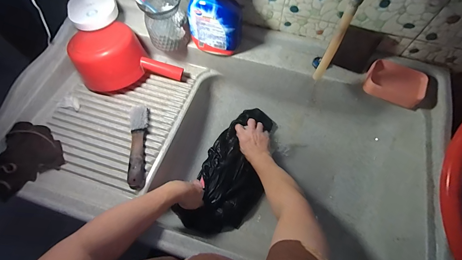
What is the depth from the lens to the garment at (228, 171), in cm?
67.3
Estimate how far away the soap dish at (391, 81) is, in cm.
57.1
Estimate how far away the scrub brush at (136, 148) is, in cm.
56.7
